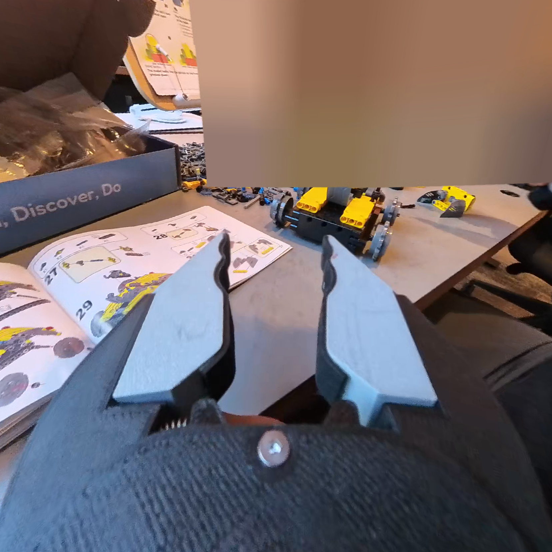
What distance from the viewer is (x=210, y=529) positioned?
0.141 feet

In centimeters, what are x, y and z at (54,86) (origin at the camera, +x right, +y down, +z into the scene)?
(-25.9, -22.2, 30.3)

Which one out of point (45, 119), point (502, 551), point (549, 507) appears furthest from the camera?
point (45, 119)

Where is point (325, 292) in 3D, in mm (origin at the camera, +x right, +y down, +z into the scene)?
(21, 6, 111)

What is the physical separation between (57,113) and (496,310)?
553mm

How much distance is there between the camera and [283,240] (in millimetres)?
287

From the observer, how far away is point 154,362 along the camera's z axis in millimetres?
71

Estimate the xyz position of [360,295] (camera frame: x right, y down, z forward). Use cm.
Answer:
(2.9, 0.6, 9.2)

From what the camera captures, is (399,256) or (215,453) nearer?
(215,453)

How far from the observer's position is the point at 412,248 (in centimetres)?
30.9

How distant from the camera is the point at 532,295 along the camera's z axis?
4.600ft

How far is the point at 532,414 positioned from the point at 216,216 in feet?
1.044

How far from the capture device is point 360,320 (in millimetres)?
83

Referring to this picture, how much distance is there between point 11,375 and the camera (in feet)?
0.426

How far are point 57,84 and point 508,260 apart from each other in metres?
2.243

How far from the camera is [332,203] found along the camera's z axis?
29.7 centimetres

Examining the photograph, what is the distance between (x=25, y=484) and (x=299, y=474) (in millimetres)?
50

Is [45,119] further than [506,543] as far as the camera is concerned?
Yes

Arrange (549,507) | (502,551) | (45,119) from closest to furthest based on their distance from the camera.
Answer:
(502,551) → (549,507) → (45,119)

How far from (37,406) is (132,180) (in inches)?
9.04

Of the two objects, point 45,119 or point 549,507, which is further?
point 45,119

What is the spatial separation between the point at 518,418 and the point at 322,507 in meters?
0.229

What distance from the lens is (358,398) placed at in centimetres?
6.7
